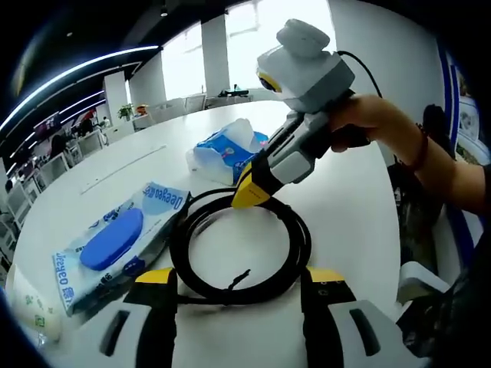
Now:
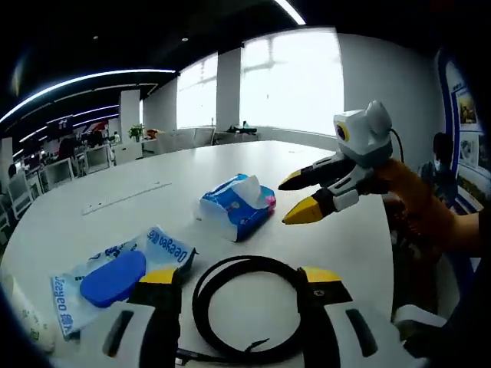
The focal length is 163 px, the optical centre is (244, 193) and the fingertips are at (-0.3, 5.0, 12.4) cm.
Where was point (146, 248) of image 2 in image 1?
[143, 204]
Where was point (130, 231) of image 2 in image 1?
[127, 195]
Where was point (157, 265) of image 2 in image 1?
[153, 217]
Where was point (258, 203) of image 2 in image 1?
[252, 146]
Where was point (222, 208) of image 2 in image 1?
[216, 152]
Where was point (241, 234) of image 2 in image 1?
[236, 177]
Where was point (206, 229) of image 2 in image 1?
[201, 177]
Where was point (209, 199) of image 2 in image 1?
[202, 146]
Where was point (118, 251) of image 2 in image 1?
[116, 214]
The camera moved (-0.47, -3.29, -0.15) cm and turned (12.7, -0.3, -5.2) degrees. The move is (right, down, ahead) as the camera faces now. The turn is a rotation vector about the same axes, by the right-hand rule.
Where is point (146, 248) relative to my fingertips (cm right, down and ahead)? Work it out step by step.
Same point in image 1: (143, 204)
Lens distortion: too large to triangulate
Estimated depth ≈ 18.9 cm
Right of the camera ≈ -13.7 cm
Down from the camera ≈ 7.7 cm
Offset = (right, down, depth) - fingertips = (-13.7, 7.7, 18.9) - (-0.3, 5.0, 12.4) = (-13.4, 2.7, 6.5) cm
Between the fingers? no
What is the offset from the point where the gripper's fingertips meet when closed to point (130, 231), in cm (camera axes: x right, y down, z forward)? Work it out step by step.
Same point in image 1: (127, 195)
Lens distortion: too large to triangulate
Estimated depth ≈ 23.5 cm
Right of the camera ≈ -20.7 cm
Down from the camera ≈ 6.9 cm
Offset = (right, down, depth) - fingertips = (-20.7, 6.9, 23.5) - (-0.3, 5.0, 12.4) = (-20.4, 1.9, 11.1) cm
Between the fingers? no
